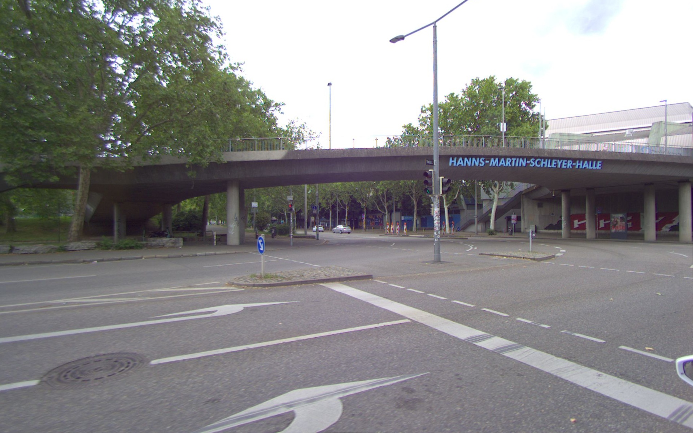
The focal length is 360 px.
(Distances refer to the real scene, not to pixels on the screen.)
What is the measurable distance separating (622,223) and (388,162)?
26.9 meters

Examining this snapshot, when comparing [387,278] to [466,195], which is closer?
[387,278]

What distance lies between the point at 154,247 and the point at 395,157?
15589 mm

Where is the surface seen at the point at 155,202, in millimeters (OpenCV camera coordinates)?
(-18930, -1594, 34783)

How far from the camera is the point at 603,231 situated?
44.1 metres

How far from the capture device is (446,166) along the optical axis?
2583cm

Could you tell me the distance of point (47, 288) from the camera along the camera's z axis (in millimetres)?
7305

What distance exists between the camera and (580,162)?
87.9 feet

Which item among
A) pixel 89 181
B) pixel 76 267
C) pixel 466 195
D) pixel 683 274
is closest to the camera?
pixel 683 274

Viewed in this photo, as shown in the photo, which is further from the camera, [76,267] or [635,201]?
[635,201]

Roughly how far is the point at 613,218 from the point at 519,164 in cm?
1704

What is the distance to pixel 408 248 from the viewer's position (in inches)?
717

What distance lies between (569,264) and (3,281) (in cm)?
1591

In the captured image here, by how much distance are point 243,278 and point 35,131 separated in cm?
1167

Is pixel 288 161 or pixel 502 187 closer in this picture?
pixel 288 161

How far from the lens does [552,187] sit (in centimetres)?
4060

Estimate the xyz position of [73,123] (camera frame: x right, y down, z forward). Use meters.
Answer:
(-10.82, -3.61, 13.93)

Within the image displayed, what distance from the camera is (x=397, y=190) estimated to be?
63297 mm

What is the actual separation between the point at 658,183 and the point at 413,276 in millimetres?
40945

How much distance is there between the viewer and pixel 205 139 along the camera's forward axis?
1606 centimetres

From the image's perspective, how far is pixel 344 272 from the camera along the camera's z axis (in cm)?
903

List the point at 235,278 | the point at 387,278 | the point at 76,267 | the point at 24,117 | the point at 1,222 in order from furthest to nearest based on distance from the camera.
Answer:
the point at 1,222, the point at 24,117, the point at 76,267, the point at 387,278, the point at 235,278

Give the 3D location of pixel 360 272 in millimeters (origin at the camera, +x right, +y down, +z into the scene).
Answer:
(300, 1338, 9156)
